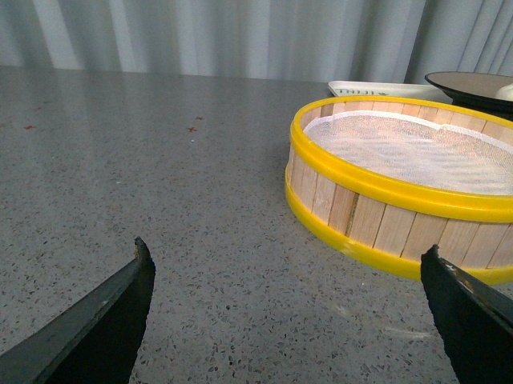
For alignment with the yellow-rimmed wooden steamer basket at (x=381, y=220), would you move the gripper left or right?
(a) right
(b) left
(a) right

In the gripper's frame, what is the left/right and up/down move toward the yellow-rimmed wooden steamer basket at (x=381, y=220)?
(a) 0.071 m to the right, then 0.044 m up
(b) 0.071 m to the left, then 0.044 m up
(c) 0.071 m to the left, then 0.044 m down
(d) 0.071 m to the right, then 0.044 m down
(d) 0.071 m to the right, then 0.044 m down

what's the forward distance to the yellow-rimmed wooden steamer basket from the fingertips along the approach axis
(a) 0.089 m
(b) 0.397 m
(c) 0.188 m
(a) 0.089 m

